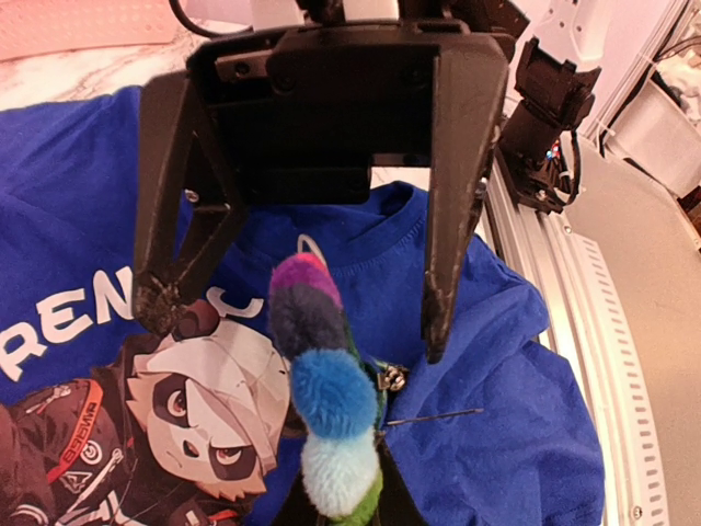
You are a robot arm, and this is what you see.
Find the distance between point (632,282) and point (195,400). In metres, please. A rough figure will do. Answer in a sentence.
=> Measured in 3D, the distance from point (632,282) to point (195,400) is 0.42 meters.
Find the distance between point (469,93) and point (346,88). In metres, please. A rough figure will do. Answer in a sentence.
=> Measured in 3D, the distance from point (469,93) to point (346,88) is 0.04 meters.
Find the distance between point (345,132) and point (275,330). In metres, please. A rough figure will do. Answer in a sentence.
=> Measured in 3D, the distance from point (345,132) to point (275,330) is 0.08 meters.
